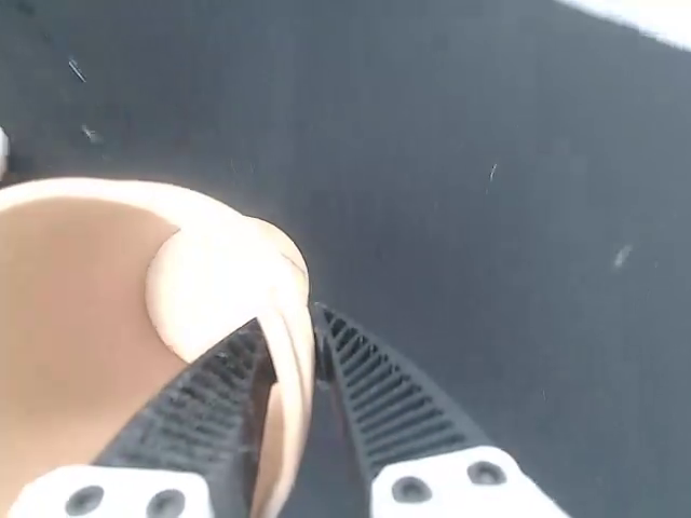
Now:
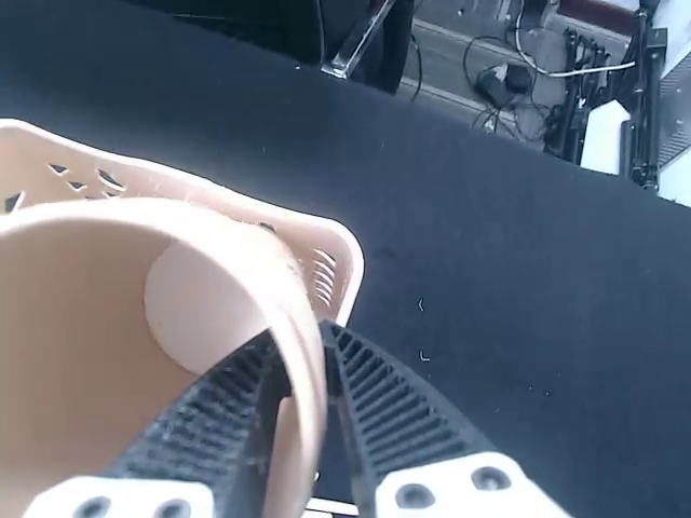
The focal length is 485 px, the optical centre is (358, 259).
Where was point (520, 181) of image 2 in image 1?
out of view
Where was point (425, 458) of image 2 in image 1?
on the gripper
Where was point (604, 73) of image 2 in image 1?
out of view
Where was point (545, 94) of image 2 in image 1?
out of view
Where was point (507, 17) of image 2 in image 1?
out of view
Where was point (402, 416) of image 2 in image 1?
on the gripper
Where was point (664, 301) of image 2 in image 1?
[373, 48]
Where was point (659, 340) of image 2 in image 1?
[370, 90]
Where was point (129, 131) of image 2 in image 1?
out of view
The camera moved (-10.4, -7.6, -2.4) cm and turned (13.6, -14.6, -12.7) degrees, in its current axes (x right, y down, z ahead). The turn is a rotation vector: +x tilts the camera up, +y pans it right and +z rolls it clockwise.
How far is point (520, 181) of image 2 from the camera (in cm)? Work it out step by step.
Match in image 1: out of view, so can't triangulate
Depth by eye ≈ 36.7 cm
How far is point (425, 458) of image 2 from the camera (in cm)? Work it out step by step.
Match in image 1: it moves with the camera, so can't triangulate
Depth by eye ≈ 8.4 cm
